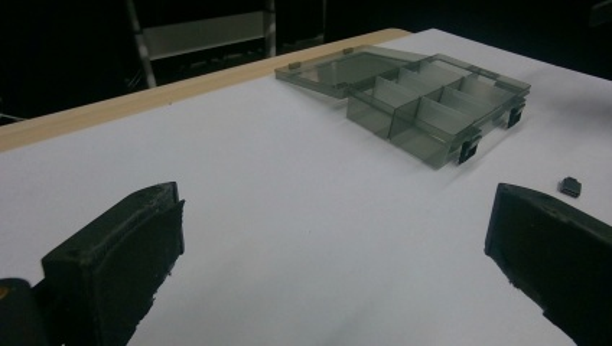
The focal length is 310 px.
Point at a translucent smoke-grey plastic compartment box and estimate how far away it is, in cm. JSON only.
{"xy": [430, 101], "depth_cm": 33.5}
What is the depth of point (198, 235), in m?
0.238
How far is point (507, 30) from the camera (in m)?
0.711
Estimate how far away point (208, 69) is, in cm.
202.6
